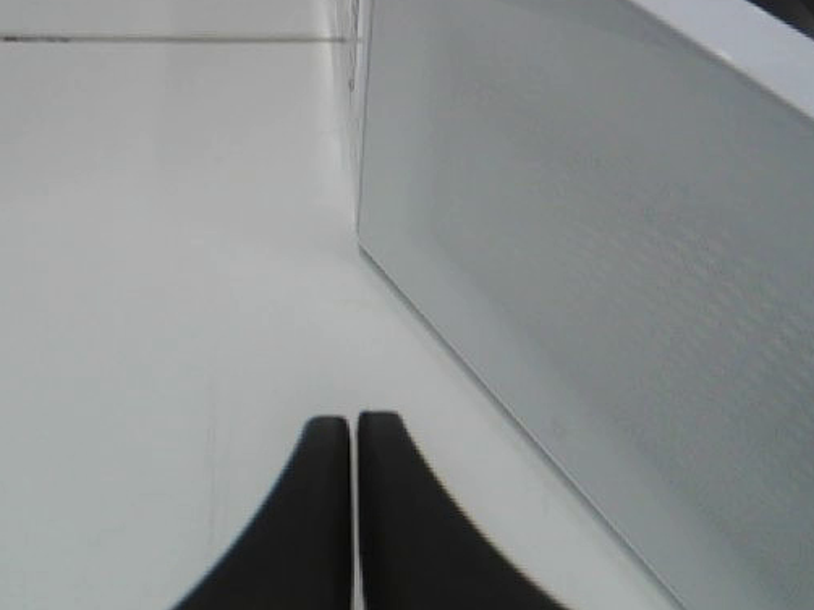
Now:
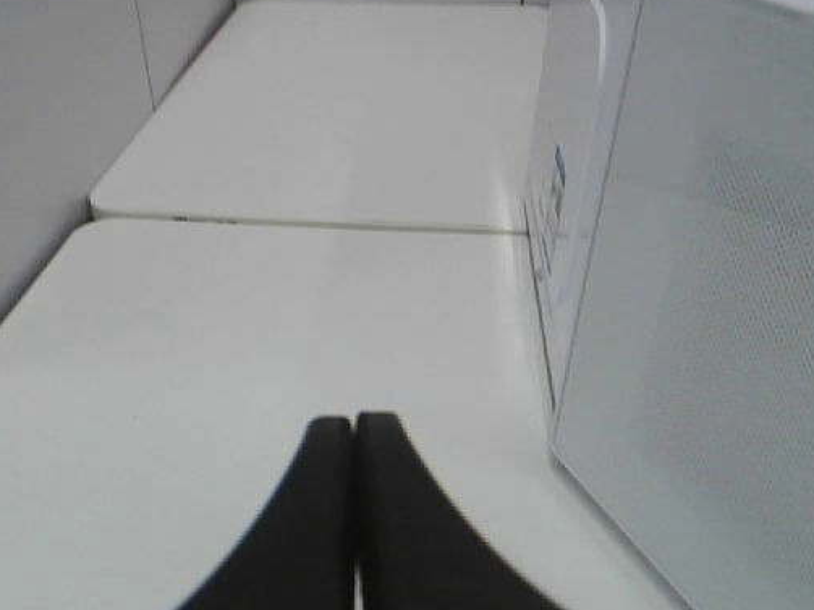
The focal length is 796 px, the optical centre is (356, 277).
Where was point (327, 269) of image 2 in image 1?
[163, 87]
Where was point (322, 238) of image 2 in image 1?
[156, 55]
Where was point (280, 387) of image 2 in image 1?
[131, 204]
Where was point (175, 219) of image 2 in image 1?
[6, 39]
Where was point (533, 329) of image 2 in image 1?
[348, 134]
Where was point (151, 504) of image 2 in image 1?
[31, 312]
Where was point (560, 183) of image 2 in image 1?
[355, 13]
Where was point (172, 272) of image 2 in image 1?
[12, 98]
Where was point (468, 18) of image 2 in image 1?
out of view
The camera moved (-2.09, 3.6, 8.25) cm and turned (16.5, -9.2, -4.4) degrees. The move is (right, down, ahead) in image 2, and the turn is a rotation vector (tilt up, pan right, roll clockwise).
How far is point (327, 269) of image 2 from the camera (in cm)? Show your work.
In image 1: (163, 87)
Lens distortion: small
Without the rotation = (163, 87) rotated by (-16.5, 9.2, 4.4) degrees = (304, 313)
Shift in y = 313 - 269 = 44 px
Pixels from centre = 313 - 277 = 36 px
Depth = (focal length * move down - pixels from centre * move ahead) / shift = (796 * 3.6 - 36 * 8.25) / 44 = (2865.6 - 297) / 44 = 2568.6 / 44 = 58.4 cm
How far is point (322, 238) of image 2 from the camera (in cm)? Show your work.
In image 1: (156, 55)
Lens distortion: small
Without the rotation = (156, 55) rotated by (-16.5, 9.2, 4.4) degrees = (301, 284)
Shift in y = 284 - 238 = 46 px
Pixels from centre = 284 - 277 = 7 px
Depth = (focal length * move down - pixels from centre * move ahead) / shift = (796 * 3.6 - 7 * 8.25) / 46 = (2865.6 - 57.75) / 46 = 2807.85 / 46 = 61.0 cm
